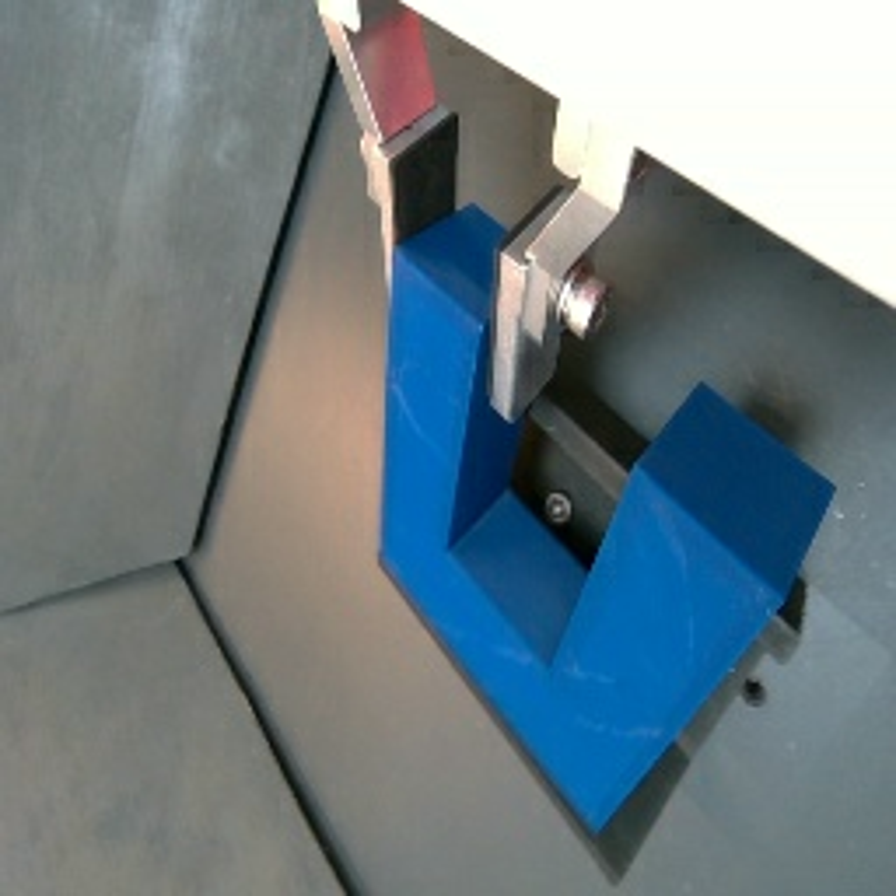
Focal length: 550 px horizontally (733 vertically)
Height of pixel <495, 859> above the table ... 0 millimeters
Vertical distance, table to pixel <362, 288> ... 0 millimeters
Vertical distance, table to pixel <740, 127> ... 130 millimeters
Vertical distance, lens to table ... 201 millimeters
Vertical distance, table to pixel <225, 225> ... 26 millimeters
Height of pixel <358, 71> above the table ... 113 millimeters
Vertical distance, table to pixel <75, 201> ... 77 millimeters
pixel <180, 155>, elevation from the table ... 46 millimeters
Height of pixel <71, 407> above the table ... 66 millimeters
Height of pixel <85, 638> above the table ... 52 millimeters
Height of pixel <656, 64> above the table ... 130 millimeters
